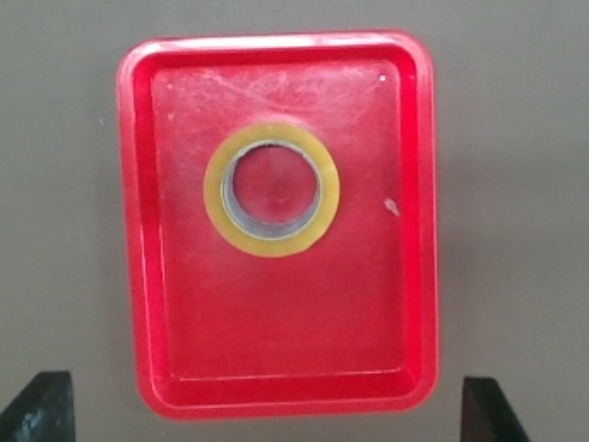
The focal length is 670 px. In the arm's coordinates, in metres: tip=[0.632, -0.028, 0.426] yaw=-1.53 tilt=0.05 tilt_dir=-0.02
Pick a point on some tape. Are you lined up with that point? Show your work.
Tape: pixel (254, 235)
Going straight down, the gripper lands at: (299, 185)
Error right in the image ≈ -0.037 m
Error up in the image ≈ -0.036 m
Image right, in the arm's axes = (cos(yaw), sin(yaw)) = (cos(-1.53), sin(-1.53)) = (0.041, -0.999)
Image up, in the arm's axes = (-sin(yaw), cos(yaw)) = (0.999, 0.041)
Move = error right × image right + error up × image up = -0.037 × (0.041, -0.999) + (-0.036) × (0.999, 0.041) = (-0.037, 0.035) m
New position = tip + move = (0.632, -0.028) + (-0.037, 0.035) = (0.595, 0.007) m
Distance to move = √((-0.037)² + 0.035²) = 0.051 m
Lined up (within 0.02 m)? 0.051 ≥ 0.02, so no
